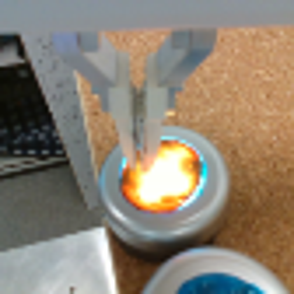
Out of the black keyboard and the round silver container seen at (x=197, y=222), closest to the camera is the round silver container.
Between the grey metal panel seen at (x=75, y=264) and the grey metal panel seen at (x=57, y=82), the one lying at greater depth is the grey metal panel seen at (x=57, y=82).
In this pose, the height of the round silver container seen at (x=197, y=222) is 4.0 cm.
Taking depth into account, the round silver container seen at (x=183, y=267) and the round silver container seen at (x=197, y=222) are 2.4 cm apart.
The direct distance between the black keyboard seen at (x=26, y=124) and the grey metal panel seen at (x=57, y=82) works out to 64.4 cm.
